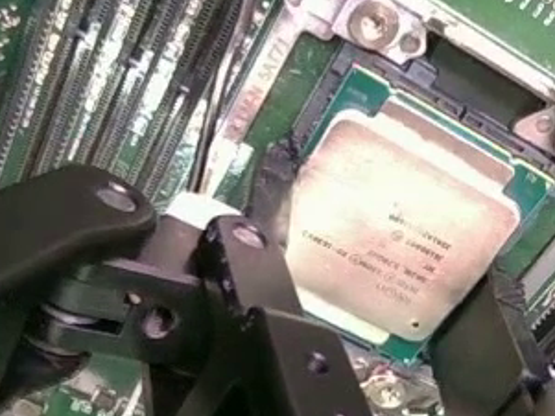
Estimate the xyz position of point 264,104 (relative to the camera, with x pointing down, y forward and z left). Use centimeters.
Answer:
(-1.9, 14.2, 0.2)

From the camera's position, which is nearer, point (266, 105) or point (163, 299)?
point (163, 299)

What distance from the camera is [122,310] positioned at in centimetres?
10.7

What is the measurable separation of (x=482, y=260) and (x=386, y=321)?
2.5 cm

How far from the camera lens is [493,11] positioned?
0.131 m

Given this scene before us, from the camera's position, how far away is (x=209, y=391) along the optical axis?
0.326 feet

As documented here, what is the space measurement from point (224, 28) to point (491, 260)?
6.8cm

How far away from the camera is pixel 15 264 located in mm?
88

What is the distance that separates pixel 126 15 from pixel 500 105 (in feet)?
0.232

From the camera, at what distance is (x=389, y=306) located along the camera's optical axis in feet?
0.497

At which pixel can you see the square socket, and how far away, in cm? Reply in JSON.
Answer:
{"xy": [371, 26], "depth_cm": 13.0}

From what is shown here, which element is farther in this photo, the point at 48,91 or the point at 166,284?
the point at 48,91

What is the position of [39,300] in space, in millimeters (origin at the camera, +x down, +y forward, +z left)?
(13, 100, 32)

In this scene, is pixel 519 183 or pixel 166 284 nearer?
pixel 166 284

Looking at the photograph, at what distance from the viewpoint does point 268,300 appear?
0.101 m

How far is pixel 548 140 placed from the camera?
13.8cm

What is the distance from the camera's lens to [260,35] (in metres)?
0.136
